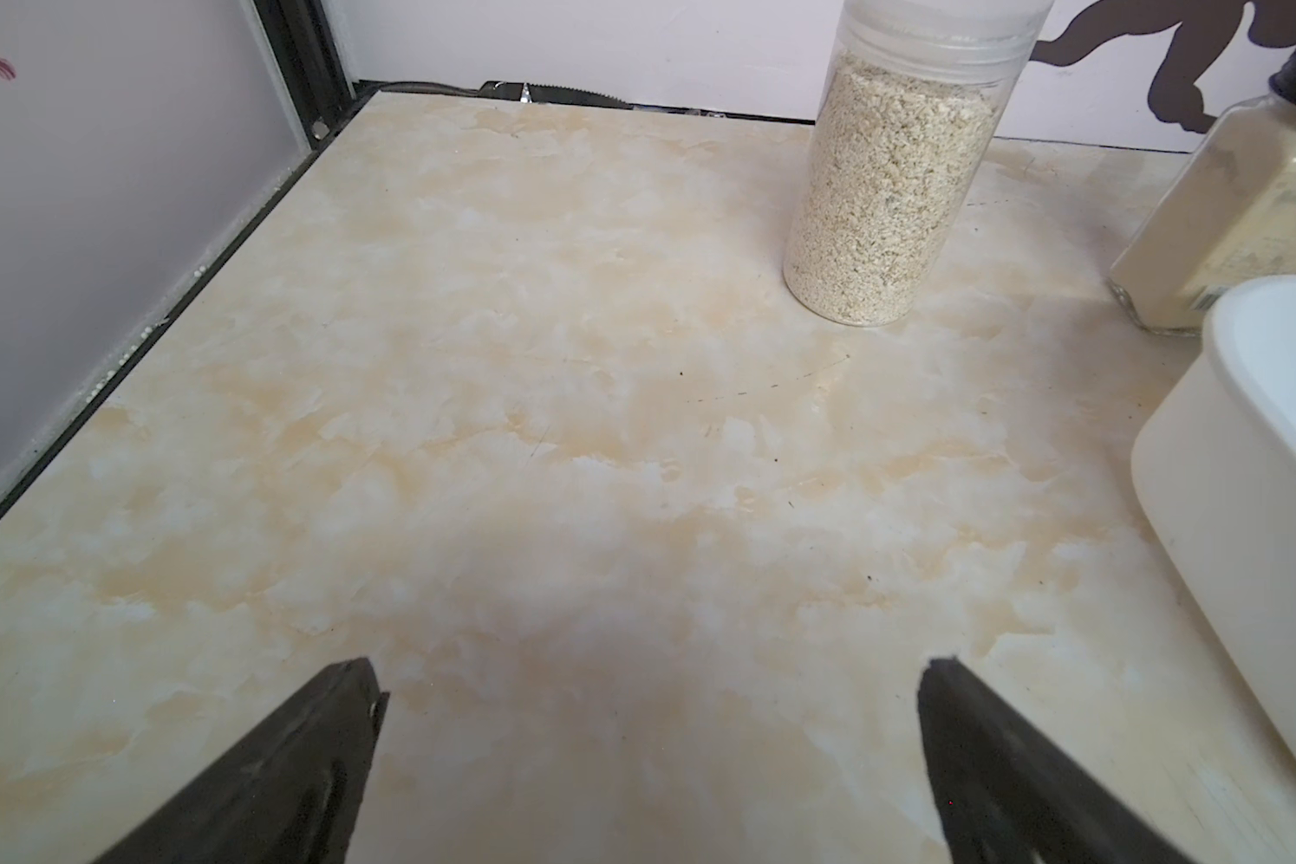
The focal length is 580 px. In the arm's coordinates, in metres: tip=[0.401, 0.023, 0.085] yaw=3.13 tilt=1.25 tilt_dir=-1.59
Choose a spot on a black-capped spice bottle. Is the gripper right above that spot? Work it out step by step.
Black-capped spice bottle: pixel (1273, 203)
Spot straight below the gripper: (627, 799)
Offset right in the picture: about 0.235 m
Offset up in the picture: about 0.158 m
Picture right, in the arm's axes = (cos(yaw), sin(yaw)) = (cos(3.13), sin(3.13)) = (-1.000, 0.012)
Picture up, in the arm's axes = (-sin(yaw), cos(yaw)) = (-0.012, -1.000)
Move = offset right * picture right + offset up * picture up = 0.235 * (-1.000, 0.012) + 0.158 * (-0.012, -1.000) = (-0.237, -0.155) m
Goal = tip + move = (0.401, 0.023) + (-0.237, -0.155) = (0.164, -0.132) m
Length of the move = sqrt((-0.237)^2 + (-0.155)^2) = 0.283 m
Lined up (within 0.02 m)? 0.283 >= 0.02, so no
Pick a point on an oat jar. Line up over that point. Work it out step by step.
Oat jar: pixel (895, 165)
Spot straight below the gripper: (627, 799)
Offset right in the picture: about 0.095 m
Offset up in the picture: about 0.164 m
Picture right, in the arm's axes = (cos(yaw), sin(yaw)) = (cos(3.13), sin(3.13)) = (-1.000, 0.012)
Picture up, in the arm's axes = (-sin(yaw), cos(yaw)) = (-0.012, -1.000)
Move = offset right * picture right + offset up * picture up = 0.095 * (-1.000, 0.012) + 0.164 * (-0.012, -1.000) = (-0.097, -0.163) m
Goal = tip + move = (0.401, 0.023) + (-0.097, -0.163) = (0.304, -0.140) m
Length of the move = sqrt((-0.097)^2 + (-0.163)^2) = 0.190 m
Lined up to begin with (within 0.02 m)? 0.190 >= 0.02, so no
